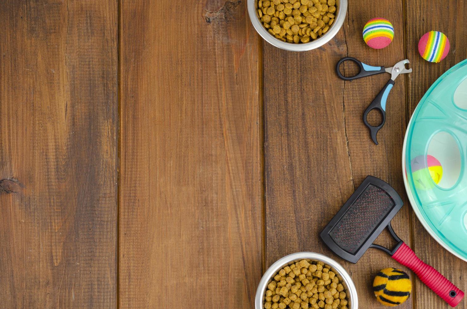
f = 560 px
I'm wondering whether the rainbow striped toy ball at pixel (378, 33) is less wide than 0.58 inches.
no
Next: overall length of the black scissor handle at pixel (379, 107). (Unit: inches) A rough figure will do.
around 3 inches
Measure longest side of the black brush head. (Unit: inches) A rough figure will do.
around 4 inches
